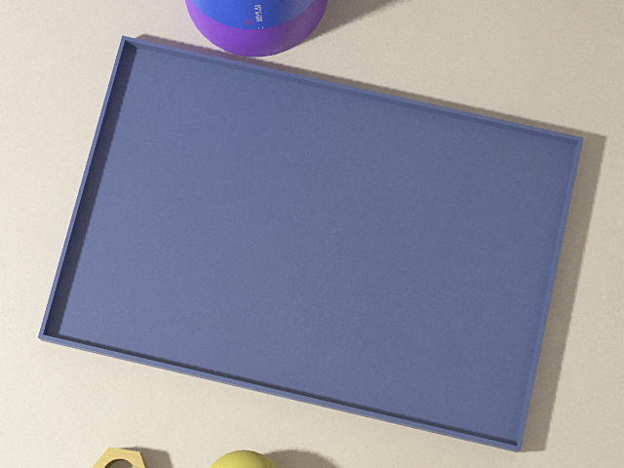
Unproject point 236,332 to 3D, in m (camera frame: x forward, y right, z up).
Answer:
(0.686, -0.037, -0.049)

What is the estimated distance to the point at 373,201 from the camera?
700 mm

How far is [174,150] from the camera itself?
0.707 m

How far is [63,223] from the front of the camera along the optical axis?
27.63 inches

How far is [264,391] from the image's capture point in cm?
67.3

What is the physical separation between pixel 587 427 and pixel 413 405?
85 mm

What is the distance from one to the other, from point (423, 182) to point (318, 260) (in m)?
0.067

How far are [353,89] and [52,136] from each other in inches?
6.14

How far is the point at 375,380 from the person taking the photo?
0.680 m

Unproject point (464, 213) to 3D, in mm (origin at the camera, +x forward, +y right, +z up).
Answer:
(698, 77, 11)

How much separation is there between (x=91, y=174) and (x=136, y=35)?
0.078 meters

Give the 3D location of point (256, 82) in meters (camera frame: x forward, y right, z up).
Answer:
(0.714, -0.028, 0.078)

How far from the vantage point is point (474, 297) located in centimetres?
68.9

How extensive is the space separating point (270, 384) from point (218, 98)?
14.9 centimetres

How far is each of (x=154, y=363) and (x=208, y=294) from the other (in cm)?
4.4

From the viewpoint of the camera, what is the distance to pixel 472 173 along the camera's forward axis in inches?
27.67

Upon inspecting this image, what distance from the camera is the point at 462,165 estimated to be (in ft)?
2.309

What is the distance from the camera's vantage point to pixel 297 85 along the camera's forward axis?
71.4 centimetres
